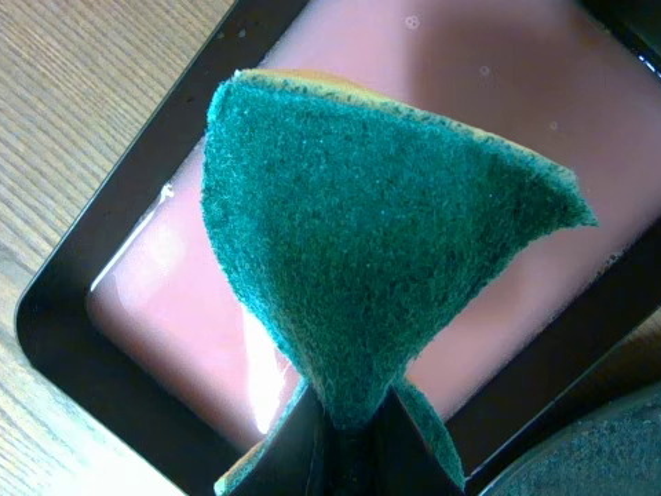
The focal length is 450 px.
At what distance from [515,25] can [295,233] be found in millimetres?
161

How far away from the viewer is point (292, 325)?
0.260 feet

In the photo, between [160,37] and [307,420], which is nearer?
[307,420]

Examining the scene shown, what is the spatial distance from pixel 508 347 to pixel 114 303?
0.632 ft

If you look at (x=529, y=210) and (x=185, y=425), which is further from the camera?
(x=185, y=425)

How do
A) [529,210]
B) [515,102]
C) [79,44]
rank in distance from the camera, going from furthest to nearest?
1. [79,44]
2. [515,102]
3. [529,210]

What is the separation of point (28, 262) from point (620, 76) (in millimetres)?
292

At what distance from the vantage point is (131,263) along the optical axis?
22.2 cm

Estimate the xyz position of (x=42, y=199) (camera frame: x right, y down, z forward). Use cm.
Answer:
(-14.4, -2.4, 22.8)

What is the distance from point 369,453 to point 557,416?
0.174 meters

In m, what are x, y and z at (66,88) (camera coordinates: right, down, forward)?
(-0.125, -0.076, 0.217)

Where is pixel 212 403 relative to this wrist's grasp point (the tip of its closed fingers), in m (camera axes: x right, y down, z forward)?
(-0.063, 0.045, 0.136)

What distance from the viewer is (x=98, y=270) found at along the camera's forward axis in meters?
0.220

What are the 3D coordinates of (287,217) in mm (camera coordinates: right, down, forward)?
(-7, -5, 76)

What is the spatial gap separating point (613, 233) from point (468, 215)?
153 mm

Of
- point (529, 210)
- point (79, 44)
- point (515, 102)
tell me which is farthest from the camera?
point (79, 44)

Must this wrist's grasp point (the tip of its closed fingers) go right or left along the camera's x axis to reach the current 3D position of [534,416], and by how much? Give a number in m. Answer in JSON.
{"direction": "right", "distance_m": 0.076}

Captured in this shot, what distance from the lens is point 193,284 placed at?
0.221 meters

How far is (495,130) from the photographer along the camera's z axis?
0.190m

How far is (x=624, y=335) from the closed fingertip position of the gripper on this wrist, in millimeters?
124

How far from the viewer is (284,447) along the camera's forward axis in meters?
0.066

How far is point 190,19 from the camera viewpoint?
20.3cm

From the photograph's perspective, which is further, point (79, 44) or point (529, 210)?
point (79, 44)

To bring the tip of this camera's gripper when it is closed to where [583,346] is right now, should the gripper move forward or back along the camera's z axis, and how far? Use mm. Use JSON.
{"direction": "forward", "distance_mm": 78}

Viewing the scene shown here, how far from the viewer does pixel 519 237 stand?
7.5cm

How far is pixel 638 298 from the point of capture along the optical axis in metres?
0.166
